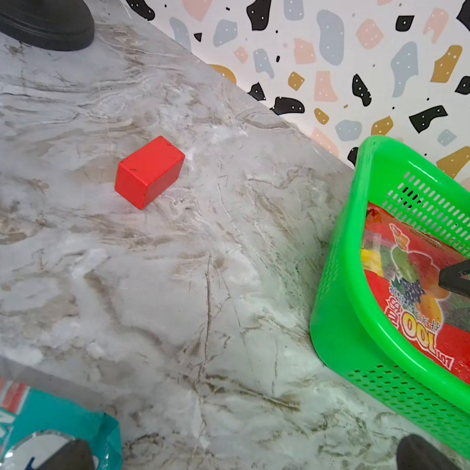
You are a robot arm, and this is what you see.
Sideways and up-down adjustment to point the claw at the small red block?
left by 0.074 meters / up by 0.045 meters
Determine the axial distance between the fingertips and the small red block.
roughly 0.199 meters
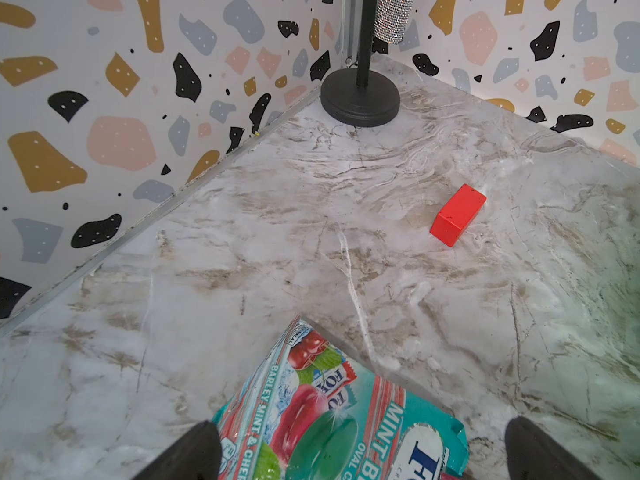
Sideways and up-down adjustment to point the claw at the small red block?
right by 0.096 meters / up by 0.002 meters
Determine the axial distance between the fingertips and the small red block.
roughly 0.222 meters
